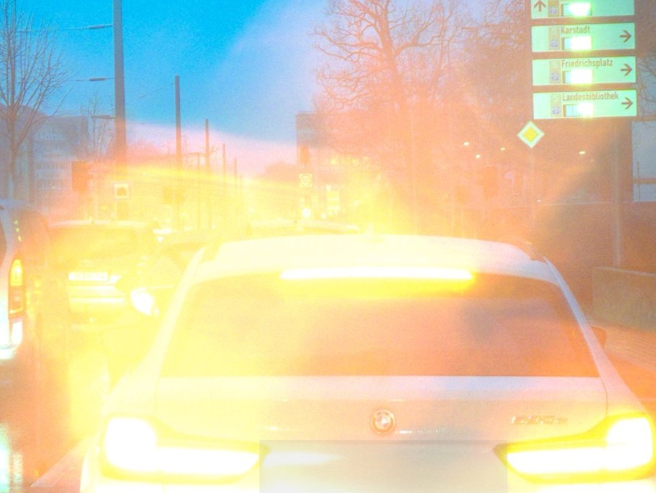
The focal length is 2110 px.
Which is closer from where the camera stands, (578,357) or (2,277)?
(578,357)

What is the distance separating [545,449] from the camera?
19.4 ft

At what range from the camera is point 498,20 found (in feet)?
143

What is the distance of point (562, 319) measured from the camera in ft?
19.6

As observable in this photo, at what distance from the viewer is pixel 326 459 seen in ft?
19.4

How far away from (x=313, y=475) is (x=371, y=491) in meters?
0.17

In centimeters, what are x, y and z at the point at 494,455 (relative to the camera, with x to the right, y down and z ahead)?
(47, 58, 589)

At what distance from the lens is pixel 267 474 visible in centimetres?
589

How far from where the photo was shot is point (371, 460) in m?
5.90

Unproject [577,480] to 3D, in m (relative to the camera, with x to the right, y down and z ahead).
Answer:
(0.70, 0.65, 5.92)

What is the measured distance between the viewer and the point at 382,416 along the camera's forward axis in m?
5.88

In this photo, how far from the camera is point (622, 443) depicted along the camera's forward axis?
590 cm

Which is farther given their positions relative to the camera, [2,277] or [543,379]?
[2,277]

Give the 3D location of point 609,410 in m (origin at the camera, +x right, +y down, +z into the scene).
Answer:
(0.79, 0.46, 5.93)

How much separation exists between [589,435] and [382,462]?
0.59 meters

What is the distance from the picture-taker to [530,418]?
589 centimetres

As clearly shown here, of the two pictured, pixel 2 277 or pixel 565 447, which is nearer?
pixel 565 447

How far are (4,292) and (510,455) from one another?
13.2 meters

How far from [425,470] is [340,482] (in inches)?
9.6

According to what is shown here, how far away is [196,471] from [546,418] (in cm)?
99

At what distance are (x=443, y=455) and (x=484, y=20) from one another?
125ft
